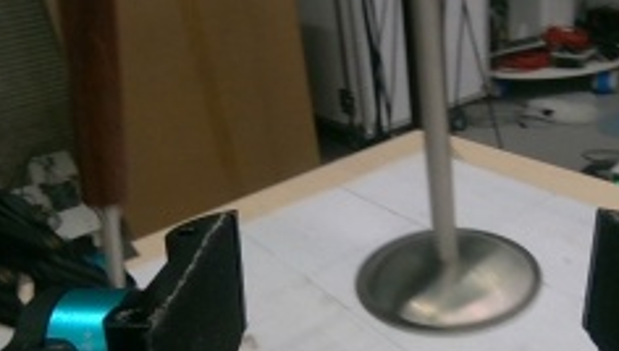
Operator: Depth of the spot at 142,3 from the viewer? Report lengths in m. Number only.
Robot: 1.76
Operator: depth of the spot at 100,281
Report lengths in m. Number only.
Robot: 0.26
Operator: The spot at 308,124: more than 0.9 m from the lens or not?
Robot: yes
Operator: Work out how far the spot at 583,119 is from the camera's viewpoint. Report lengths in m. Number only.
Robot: 2.55
